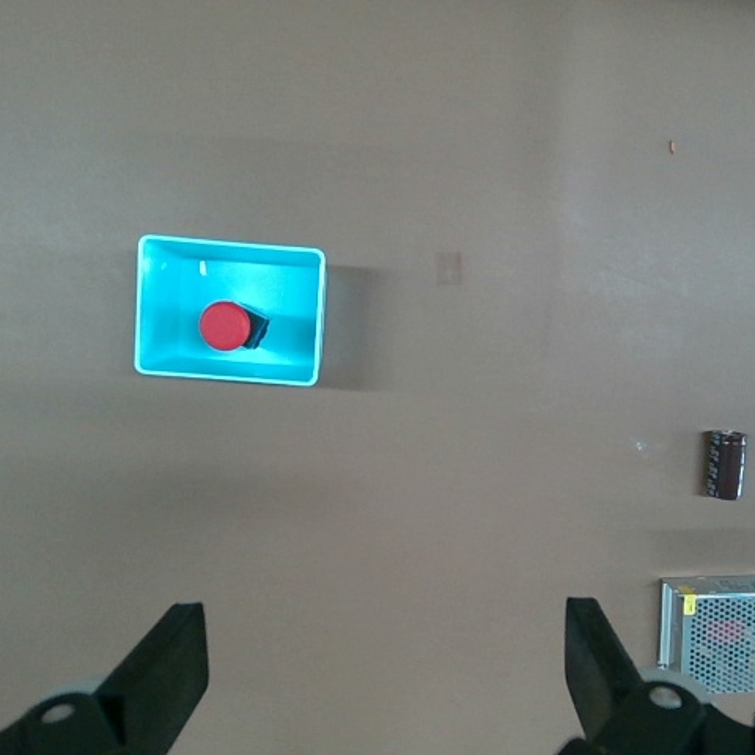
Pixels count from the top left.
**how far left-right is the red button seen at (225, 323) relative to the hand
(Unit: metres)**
left by 0.146 m

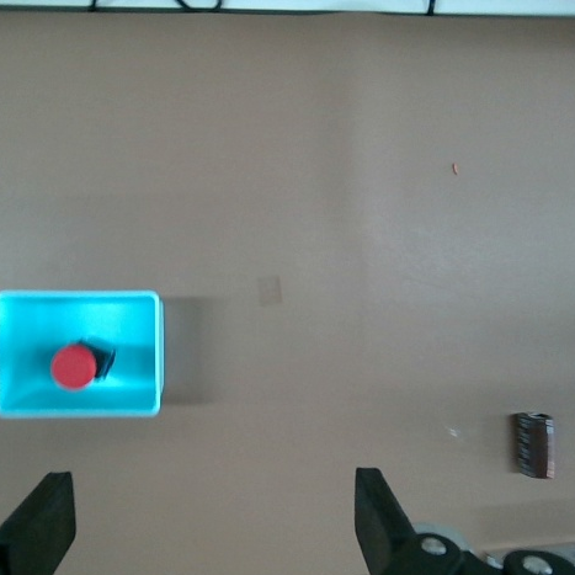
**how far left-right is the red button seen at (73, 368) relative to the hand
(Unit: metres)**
left by 0.139 m

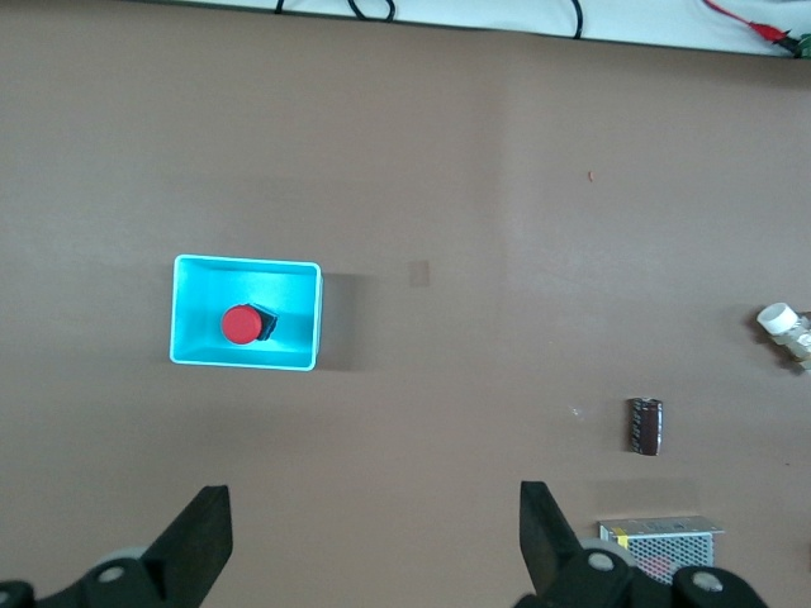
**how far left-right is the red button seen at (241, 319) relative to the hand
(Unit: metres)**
left by 0.153 m

